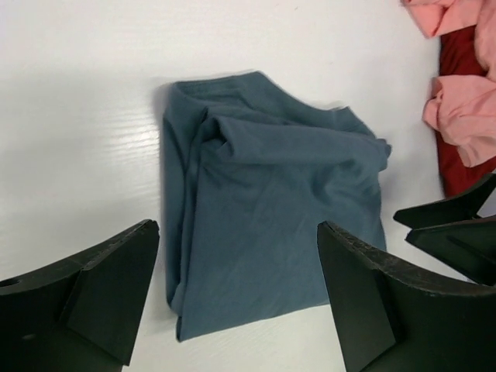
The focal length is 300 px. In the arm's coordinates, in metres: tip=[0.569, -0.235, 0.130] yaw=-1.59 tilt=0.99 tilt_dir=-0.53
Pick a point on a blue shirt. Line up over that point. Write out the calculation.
Blue shirt: pixel (271, 232)
Where the gripper would land: (164, 204)
Offset right in the picture ≈ 0.081 m
Offset up in the picture ≈ -0.026 m
Picture right, in the arm's axes = (cos(yaw), sin(yaw)) = (cos(-1.59), sin(-1.59)) = (-0.019, -1.000)
Picture up, in the arm's axes = (-sin(yaw), cos(yaw)) = (1.000, -0.019)
Move = offset right × picture right + offset up × picture up = 0.081 × (-0.019, -1.000) + (-0.026) × (1.000, -0.019) = (-0.028, -0.081) m
New position = tip + move = (0.569, -0.235) + (-0.028, -0.081) = (0.541, -0.316) m
Distance to move = √((-0.028)² + (-0.081)²) = 0.086 m
Lined up to begin with (within 0.02 m)? 0.086 ≥ 0.02, so no
